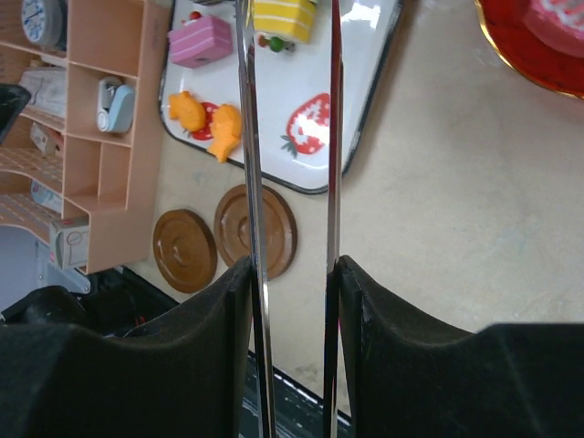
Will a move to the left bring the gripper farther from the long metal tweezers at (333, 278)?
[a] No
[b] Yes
b
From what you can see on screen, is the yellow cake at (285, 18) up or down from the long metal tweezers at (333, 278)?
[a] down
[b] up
b
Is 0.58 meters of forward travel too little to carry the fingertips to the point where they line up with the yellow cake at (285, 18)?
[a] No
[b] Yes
a
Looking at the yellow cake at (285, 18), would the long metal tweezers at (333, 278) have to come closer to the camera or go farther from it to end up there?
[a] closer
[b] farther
b
